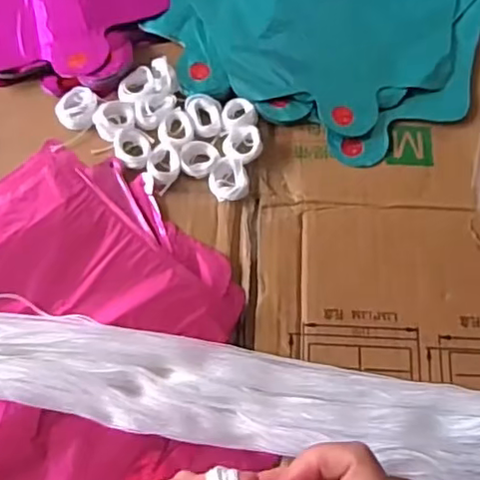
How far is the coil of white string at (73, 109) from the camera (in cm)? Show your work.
Edges: (76, 86), (76, 131)
Actual span ≈ 3.3 cm
Apparent span = 131 − 86 = 45 px
Focal length ≈ 610 px
Depth = focal length × actual span ÷ apparent span = 610 × 3.3 ÷ 45 = 44.7 cm
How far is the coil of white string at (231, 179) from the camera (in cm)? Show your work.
Edges: (227, 157), (227, 202)
Actual span ≈ 3.1 cm
Apparent span = 202 − 157 = 45 px
Depth = focal length × actual span ÷ apparent span = 610 × 3.1 ÷ 45 = 42.0 cm
